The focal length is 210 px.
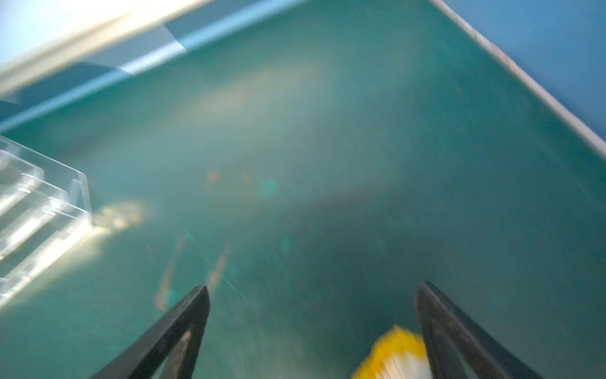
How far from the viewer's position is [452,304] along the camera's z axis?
78 millimetres

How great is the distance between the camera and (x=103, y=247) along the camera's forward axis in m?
0.226

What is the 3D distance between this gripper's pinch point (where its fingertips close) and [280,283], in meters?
0.076

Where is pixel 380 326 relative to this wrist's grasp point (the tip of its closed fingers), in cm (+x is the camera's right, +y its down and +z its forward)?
(4.9, 4.0, 4.0)

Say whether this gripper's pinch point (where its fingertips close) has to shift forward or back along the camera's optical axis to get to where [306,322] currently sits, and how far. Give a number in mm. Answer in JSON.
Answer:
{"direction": "forward", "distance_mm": 51}

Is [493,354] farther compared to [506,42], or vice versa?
[506,42]

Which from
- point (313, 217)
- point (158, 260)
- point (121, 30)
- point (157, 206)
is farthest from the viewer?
point (121, 30)

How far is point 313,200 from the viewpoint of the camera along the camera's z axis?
0.187 m

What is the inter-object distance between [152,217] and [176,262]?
6.5cm

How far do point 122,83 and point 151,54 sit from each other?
8.0 centimetres

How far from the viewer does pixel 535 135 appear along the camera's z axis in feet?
0.535

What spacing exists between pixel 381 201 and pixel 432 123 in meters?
0.085

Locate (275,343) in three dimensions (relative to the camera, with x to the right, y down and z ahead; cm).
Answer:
(-2.0, 10.8, 14.5)

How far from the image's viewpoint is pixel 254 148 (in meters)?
0.235

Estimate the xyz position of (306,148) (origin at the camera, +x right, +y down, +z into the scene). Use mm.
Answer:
(2, -24, 216)

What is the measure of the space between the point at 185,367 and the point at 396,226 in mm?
142

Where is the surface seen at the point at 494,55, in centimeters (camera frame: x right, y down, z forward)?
(18.8, -10.9, 21.0)

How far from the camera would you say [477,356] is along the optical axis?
0.063m

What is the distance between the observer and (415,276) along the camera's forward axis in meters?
0.142

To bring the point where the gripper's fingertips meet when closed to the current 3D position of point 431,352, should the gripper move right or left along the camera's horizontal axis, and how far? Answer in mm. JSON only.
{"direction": "right", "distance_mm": 51}

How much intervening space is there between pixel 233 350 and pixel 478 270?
0.171m

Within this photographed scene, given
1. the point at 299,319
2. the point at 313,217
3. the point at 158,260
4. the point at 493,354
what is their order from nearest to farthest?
1. the point at 493,354
2. the point at 299,319
3. the point at 313,217
4. the point at 158,260

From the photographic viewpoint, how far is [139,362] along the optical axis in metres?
0.060

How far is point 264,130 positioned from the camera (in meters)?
0.245

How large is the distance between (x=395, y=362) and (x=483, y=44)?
279 millimetres

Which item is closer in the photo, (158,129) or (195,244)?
(195,244)

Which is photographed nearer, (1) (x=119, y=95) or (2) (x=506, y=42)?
(2) (x=506, y=42)
